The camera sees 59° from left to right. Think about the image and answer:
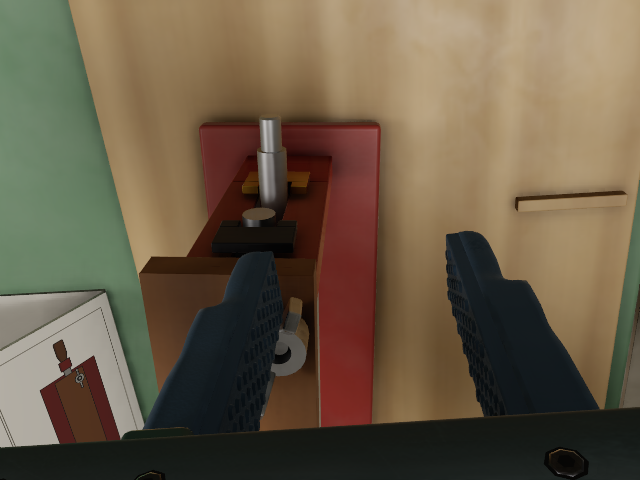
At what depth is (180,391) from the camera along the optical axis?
0.107m

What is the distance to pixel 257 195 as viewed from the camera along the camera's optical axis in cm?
28.3

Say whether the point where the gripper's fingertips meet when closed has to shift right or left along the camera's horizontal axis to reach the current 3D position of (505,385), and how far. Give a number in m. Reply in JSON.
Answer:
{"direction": "right", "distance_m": 0.020}

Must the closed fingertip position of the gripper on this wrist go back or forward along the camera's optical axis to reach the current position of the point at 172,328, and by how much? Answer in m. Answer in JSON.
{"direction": "forward", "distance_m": 0.026}

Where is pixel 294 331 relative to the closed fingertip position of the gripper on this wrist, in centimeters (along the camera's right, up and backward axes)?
(-1.9, -1.6, 0.3)

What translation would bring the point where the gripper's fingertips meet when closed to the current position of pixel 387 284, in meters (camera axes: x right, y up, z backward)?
(0.035, -0.022, -0.232)

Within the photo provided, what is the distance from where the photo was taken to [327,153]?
34.3 cm

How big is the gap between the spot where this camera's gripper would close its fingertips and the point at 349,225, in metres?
0.200

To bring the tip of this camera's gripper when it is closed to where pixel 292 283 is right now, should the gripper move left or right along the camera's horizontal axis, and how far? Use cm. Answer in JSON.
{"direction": "left", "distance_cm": 2.1}

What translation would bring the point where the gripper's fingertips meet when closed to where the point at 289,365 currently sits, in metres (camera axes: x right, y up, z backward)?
(-0.021, -0.030, -0.015)

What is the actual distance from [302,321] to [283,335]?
11 mm

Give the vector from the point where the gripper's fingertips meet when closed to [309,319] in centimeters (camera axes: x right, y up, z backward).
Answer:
(-1.5, -1.6, -2.1)

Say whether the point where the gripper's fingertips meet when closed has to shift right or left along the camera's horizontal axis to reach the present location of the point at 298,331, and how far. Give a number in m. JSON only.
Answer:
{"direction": "left", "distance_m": 0.019}

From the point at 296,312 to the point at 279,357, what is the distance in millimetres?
27

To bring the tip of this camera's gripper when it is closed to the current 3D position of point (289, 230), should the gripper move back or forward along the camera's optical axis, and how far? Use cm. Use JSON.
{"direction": "forward", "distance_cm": 6.8}

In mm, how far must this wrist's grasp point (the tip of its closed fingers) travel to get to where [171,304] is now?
65

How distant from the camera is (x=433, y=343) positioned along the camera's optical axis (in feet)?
1.355

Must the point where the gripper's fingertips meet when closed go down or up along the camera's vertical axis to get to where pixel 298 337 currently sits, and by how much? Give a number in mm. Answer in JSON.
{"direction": "down", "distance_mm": 20}

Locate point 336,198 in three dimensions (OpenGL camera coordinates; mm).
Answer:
(10, 26, -355)
